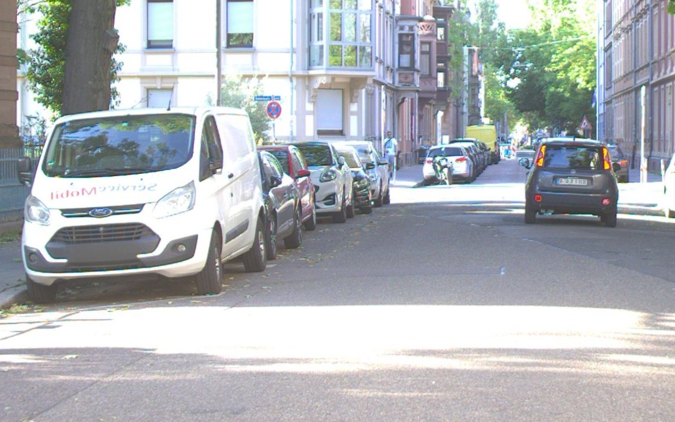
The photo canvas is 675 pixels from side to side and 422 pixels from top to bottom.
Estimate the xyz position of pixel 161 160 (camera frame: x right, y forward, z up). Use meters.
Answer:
(-1.79, 20.18, 0.52)

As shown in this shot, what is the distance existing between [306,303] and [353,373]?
5.85 meters

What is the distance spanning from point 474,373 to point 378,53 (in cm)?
6268

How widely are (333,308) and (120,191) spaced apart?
2986mm

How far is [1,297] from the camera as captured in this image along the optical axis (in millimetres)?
19655

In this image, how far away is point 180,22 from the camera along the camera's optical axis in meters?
76.6

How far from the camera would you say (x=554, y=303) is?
1797cm

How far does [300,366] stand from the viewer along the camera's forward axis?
13165 mm

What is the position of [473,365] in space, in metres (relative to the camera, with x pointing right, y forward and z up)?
(0.91, 13.21, -1.02)

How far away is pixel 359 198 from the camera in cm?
3610

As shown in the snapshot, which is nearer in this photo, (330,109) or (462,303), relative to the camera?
(462,303)

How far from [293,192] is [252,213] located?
17.4 feet

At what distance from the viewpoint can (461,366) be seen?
42.9 ft

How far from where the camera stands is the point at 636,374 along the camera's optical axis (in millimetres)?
12656

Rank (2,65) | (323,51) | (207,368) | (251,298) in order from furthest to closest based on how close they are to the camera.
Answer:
(323,51)
(2,65)
(251,298)
(207,368)

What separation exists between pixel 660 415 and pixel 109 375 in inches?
157

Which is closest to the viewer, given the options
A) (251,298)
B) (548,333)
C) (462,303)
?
(548,333)

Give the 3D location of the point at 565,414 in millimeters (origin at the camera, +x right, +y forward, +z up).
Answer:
(1239, 10747, -1097)

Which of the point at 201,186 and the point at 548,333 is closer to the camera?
the point at 548,333

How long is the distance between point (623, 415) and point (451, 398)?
1.18m

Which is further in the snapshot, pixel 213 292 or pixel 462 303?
pixel 213 292

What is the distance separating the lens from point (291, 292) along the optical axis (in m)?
20.1

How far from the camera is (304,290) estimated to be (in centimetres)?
2022
